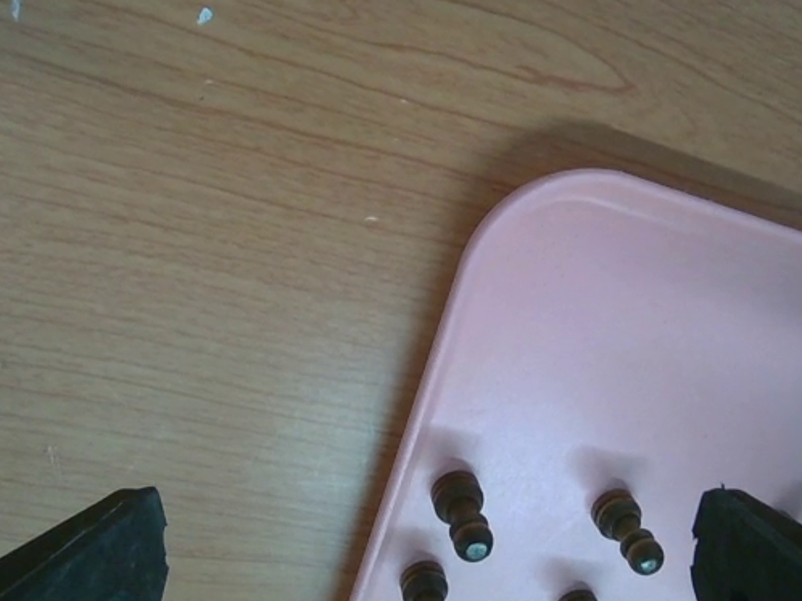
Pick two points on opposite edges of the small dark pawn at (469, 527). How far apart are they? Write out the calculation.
True span ≈ 2.8 cm
Endpoints: (447, 474), (483, 558)
Span in the image = sqrt((483 - 447)^2 + (558 - 474)^2) = 91 px
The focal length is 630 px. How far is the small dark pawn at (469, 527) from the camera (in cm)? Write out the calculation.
Distance = focal length * true span / span in the image = 630 * 2.8 / 91 = 19.4 cm
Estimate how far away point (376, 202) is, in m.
0.17
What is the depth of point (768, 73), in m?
0.17
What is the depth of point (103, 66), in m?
0.15
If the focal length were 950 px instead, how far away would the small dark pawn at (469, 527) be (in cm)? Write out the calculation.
Distance = focal length * true span / span in the image = 950 * 2.8 / 91 = 29.2 cm
